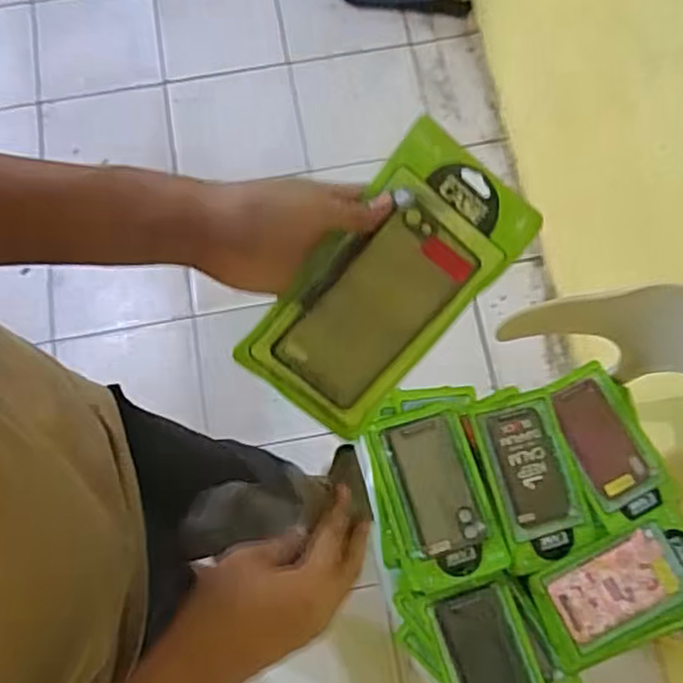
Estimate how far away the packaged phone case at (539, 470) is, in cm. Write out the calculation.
Edge pixels: (506, 388), (557, 560)
True size ≈ 22.4 cm
Apparent size = √((557 - 506)² + (560 - 388)²) = 179 px
Focal length ≈ 710 px
Distance from the camera = focal length · true size / apparent size = 710 · 22.4 / 179 = 88.8 cm
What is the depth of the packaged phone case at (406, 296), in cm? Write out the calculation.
Edge pixels: (486, 167), (296, 406)
True size ≈ 20.7 cm
Apparent size = √((486 - 296)² + (406 - 167)²) = 305 px
Distance from the camera = focal length · true size / apparent size = 710 · 20.7 / 305 = 48.2 cm
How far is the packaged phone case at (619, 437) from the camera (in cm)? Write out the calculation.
Edge pixels: (590, 361), (671, 523)
True size ≈ 23.2 cm
Apparent size = √((671 - 590)² + (523 - 361)²) = 181 px
Distance from the camera = focal length · true size / apparent size = 710 · 23.2 / 181 = 91.0 cm
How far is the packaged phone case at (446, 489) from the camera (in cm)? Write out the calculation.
Edge pixels: (406, 413), (463, 584)
True size ≈ 22.0 cm
Apparent size = √((463 - 406)² + (584 - 413)²) = 180 px
Distance from the camera = focal length · true size / apparent size = 710 · 22.0 / 180 = 86.8 cm
